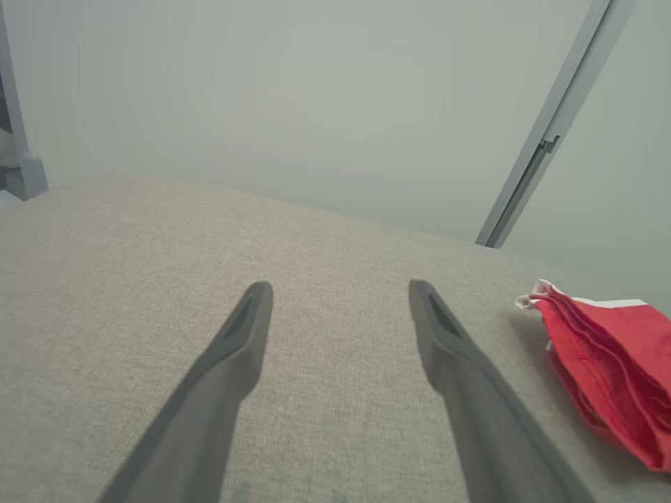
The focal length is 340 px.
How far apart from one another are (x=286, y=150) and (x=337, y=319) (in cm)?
50.1

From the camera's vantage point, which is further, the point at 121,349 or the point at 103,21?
the point at 103,21

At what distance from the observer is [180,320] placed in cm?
23.2

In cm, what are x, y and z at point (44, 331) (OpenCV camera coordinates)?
(-17.8, 4.9, 20.7)

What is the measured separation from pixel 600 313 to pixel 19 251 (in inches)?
18.21

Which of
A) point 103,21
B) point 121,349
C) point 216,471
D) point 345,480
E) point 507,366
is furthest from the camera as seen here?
point 103,21

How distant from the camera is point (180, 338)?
0.719 ft

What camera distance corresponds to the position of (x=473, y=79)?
0.619 metres

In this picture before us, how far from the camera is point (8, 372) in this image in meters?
0.181

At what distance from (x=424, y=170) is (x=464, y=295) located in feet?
1.410

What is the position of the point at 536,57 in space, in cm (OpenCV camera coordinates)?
(35.4, -34.3, 59.9)

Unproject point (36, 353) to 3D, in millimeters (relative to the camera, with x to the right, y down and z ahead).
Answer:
(-172, 59, 193)

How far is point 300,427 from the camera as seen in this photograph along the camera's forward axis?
0.184 metres

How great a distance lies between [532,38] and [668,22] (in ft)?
0.797

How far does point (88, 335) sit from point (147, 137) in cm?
57.7

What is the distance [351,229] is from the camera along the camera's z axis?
0.411 m

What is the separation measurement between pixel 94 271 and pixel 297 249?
166 millimetres

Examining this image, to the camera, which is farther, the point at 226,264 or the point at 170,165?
the point at 170,165

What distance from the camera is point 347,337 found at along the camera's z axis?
9.68 inches

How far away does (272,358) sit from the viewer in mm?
219

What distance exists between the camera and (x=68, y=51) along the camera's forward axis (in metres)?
0.599

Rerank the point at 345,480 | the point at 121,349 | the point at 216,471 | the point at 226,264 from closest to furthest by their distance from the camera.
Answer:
the point at 216,471
the point at 345,480
the point at 121,349
the point at 226,264

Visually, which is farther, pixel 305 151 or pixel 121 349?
pixel 305 151
